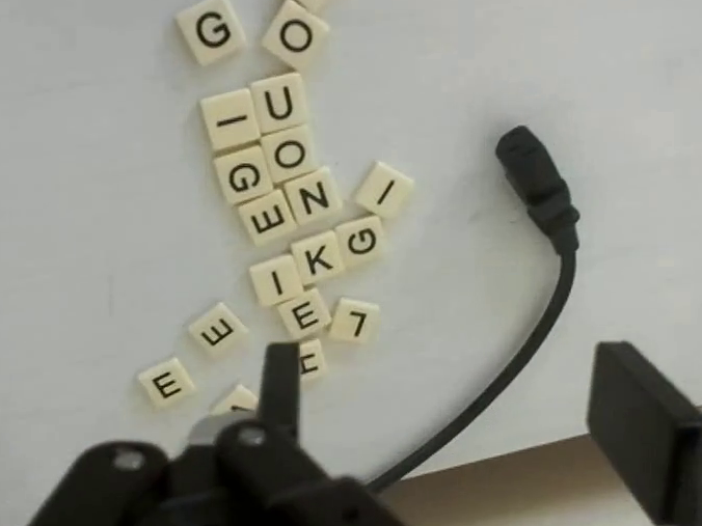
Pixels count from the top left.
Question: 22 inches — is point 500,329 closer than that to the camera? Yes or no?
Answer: yes

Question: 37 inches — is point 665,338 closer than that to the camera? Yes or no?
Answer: yes

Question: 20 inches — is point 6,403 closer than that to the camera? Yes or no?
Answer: yes

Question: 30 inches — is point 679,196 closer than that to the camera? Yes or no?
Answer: yes

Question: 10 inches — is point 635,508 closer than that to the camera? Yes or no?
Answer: no

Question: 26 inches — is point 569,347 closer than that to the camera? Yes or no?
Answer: yes

